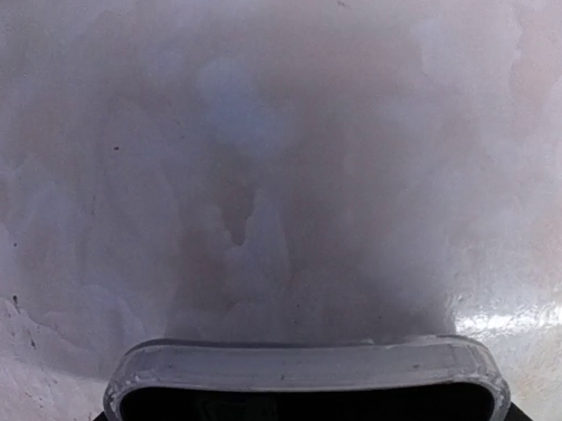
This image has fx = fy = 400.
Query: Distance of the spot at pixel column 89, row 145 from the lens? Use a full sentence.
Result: The camera is separated from the spot at pixel column 89, row 145 by 8.9 centimetres.
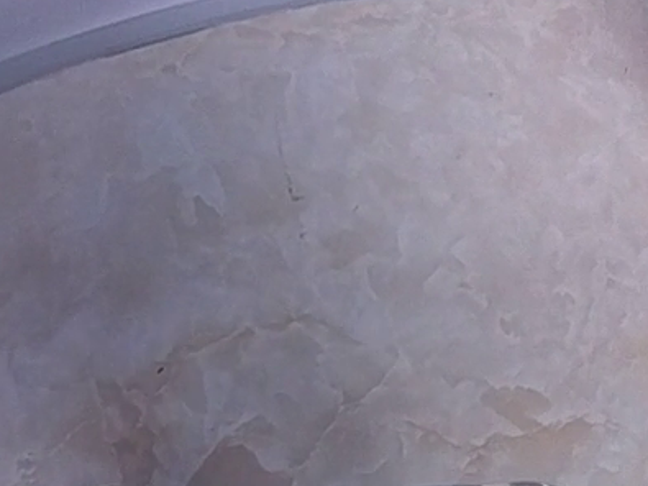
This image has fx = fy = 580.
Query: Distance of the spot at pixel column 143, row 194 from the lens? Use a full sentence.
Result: The camera is separated from the spot at pixel column 143, row 194 by 22.3 centimetres.
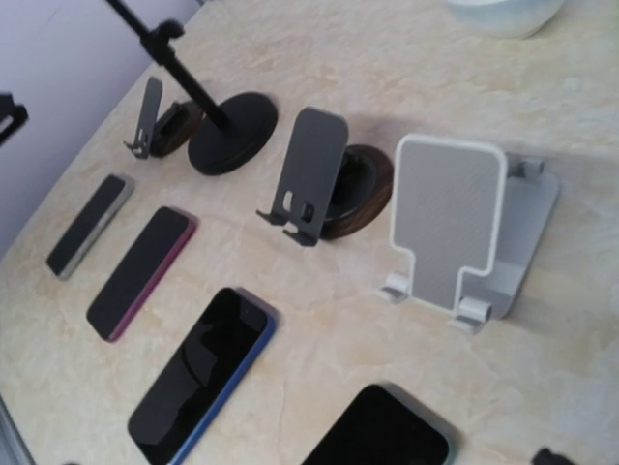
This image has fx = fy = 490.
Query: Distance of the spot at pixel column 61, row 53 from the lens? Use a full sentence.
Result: The camera is separated from the spot at pixel column 61, row 53 by 75.9 centimetres.
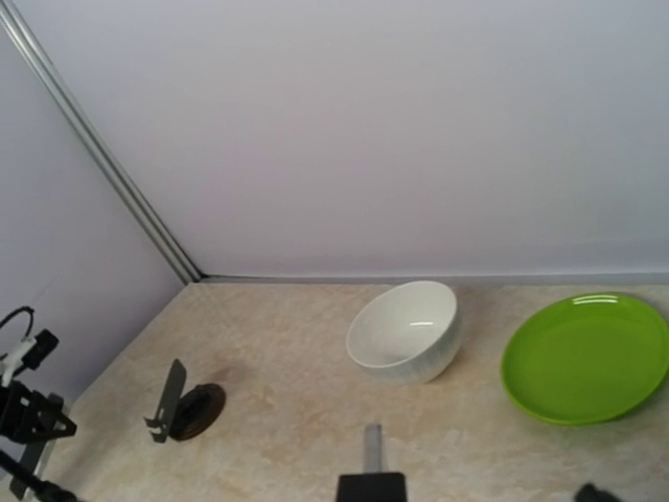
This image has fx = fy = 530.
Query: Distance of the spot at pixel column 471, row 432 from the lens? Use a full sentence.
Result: The camera is separated from the spot at pixel column 471, row 432 by 44.7 centimetres.
